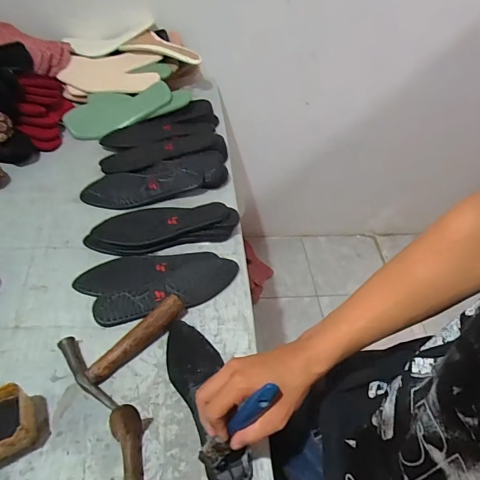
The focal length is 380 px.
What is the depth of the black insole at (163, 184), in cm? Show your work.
Endpoints: (80, 200), (226, 167)
Actual span ≈ 29.8 cm
Span in the image = √((226 - 80)² + (200 - 167)²) = 150 px
Depth = focal length · actual span / span in the image = 380 · 29.8 / 150 = 75.5 cm
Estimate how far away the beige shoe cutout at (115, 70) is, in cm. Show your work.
Endpoints: (56, 75), (159, 76)
Actual span ≈ 24.1 cm
Span in the image = √((159 - 56)² + (76 - 75)²) = 103 px
Depth = focal length · actual span / span in the image = 380 · 24.1 / 103 = 88.9 cm
